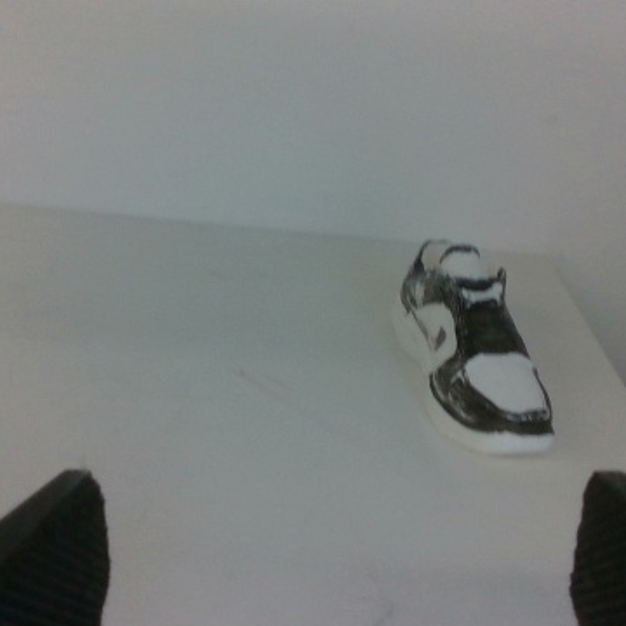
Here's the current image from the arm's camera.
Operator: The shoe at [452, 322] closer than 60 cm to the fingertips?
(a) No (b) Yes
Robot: b
